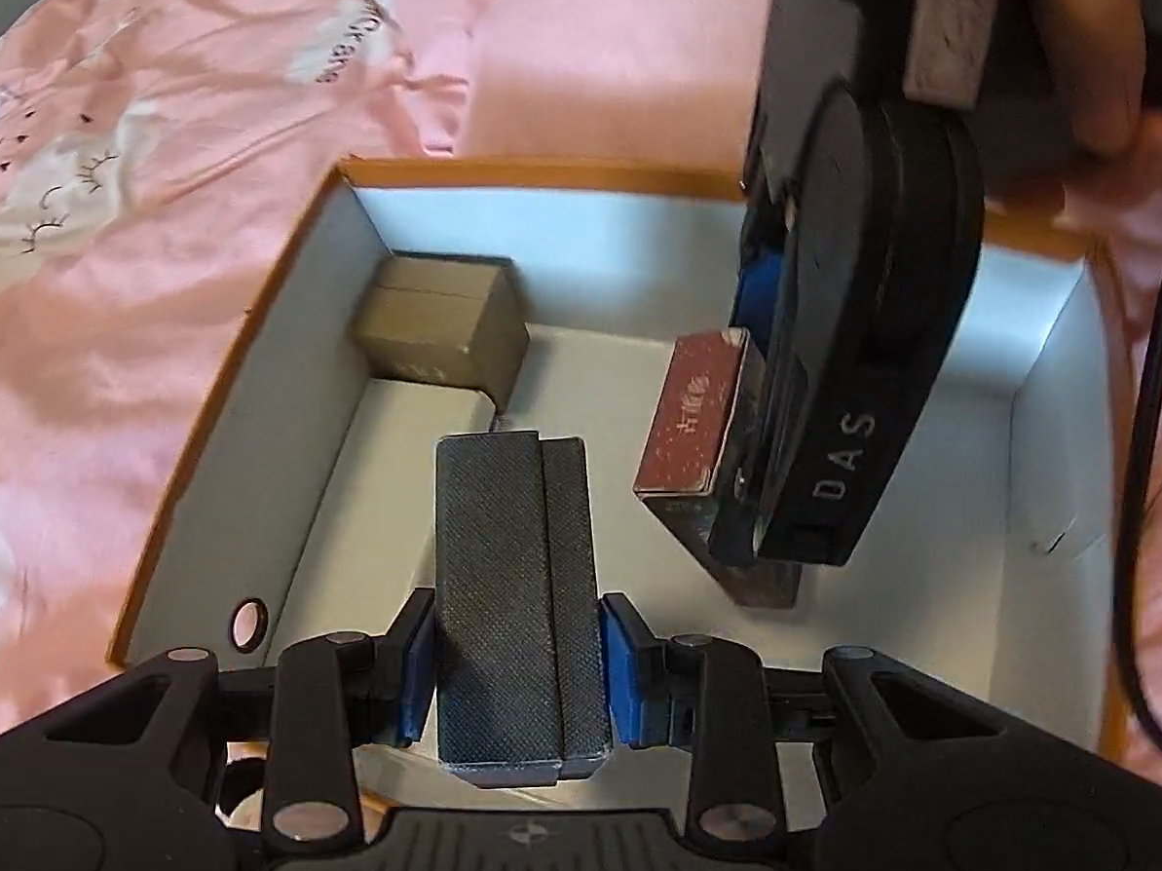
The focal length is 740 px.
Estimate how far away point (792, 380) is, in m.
0.120
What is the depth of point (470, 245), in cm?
31.2
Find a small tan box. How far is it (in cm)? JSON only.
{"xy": [434, 320], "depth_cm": 30.5}
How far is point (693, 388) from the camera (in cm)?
20.7
